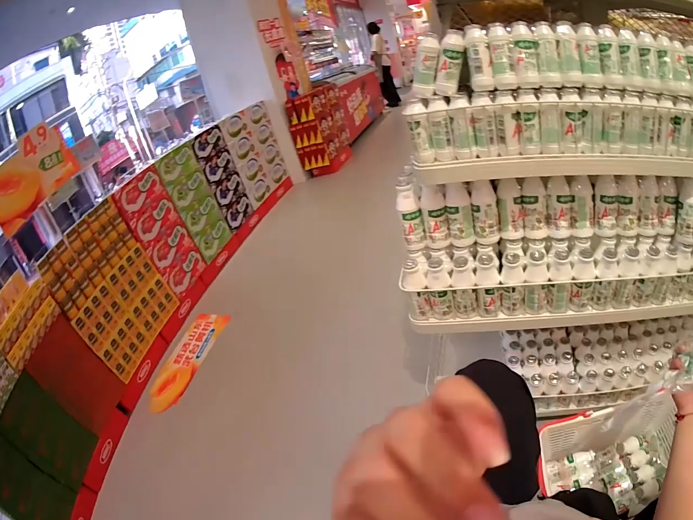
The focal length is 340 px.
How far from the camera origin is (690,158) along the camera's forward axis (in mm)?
357

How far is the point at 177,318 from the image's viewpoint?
6.458 feet

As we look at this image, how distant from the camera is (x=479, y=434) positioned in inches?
3.58

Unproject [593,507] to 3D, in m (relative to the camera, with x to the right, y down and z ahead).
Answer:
(0.365, 0.391, 0.318)

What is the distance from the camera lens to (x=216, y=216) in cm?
232.4

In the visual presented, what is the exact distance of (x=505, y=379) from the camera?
514 mm

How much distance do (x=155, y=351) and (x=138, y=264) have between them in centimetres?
50.6

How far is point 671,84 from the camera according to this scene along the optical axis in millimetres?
309

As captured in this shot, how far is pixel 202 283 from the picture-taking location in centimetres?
220.8

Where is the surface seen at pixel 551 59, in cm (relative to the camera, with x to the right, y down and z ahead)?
(29.6, -32.9, 39.4)

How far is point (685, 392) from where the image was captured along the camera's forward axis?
27.5 centimetres

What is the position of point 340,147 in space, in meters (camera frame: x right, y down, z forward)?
(-0.089, -1.110, 3.249)

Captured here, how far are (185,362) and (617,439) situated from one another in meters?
1.979

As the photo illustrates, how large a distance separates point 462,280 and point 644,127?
463 millimetres

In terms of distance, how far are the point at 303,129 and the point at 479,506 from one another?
3127 millimetres

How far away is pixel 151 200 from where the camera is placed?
71.46 inches
